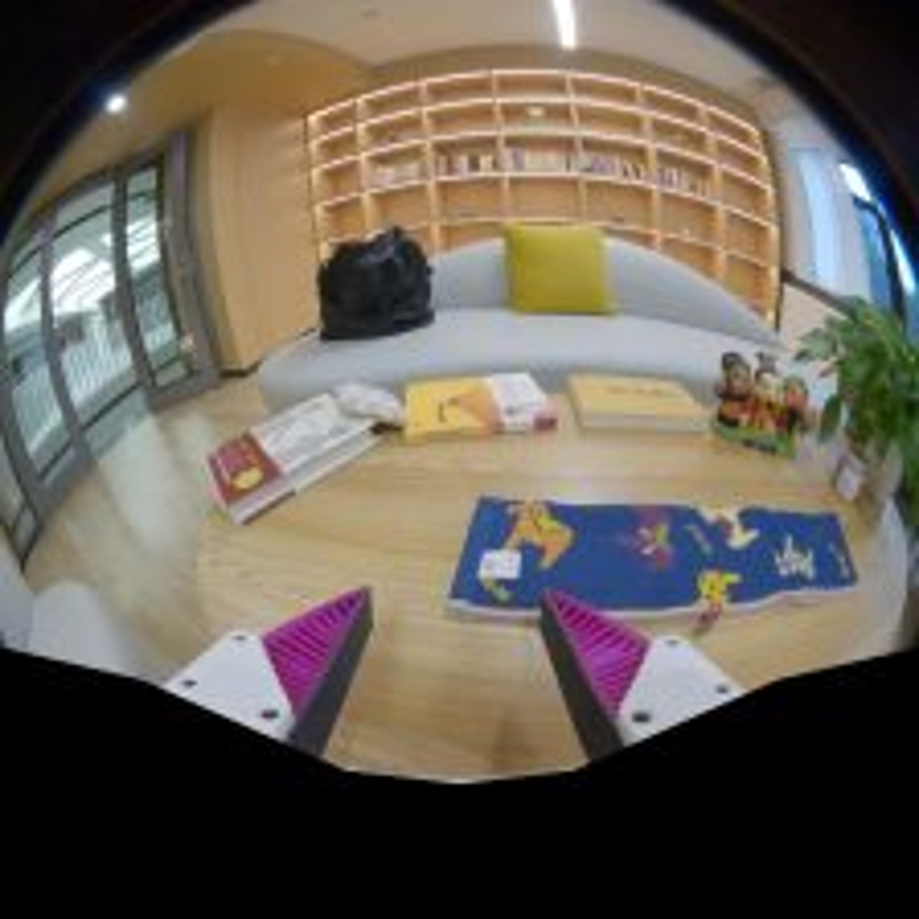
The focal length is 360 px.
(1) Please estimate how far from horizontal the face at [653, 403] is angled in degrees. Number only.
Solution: 1
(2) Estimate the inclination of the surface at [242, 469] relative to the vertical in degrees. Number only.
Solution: 89
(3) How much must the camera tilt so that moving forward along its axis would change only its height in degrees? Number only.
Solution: 54
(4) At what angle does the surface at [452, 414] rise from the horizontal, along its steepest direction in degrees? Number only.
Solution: 1
